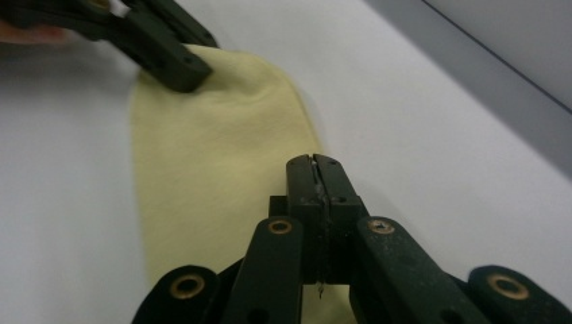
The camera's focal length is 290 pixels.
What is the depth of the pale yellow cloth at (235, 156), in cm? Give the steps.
Real span ≈ 7.9 cm
Opposite edges: (135, 171), (319, 145)
Span in the image = sqrt((319 - 135)^2 + (171 - 145)^2) = 186 px
Depth = focal length * real span / span in the image = 290 * 7.9 / 186 = 12.3 cm
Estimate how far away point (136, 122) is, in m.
0.141
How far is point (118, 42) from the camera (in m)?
0.126
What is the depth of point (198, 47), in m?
0.126
